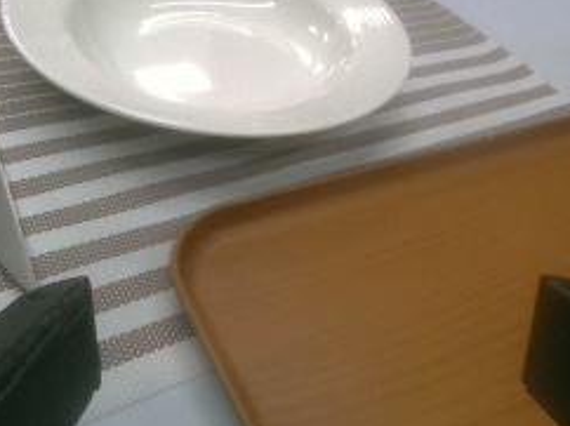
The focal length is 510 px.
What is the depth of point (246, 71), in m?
0.289
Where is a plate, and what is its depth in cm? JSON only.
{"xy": [234, 62], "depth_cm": 29.3}
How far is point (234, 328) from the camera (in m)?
0.186
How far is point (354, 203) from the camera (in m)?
0.236
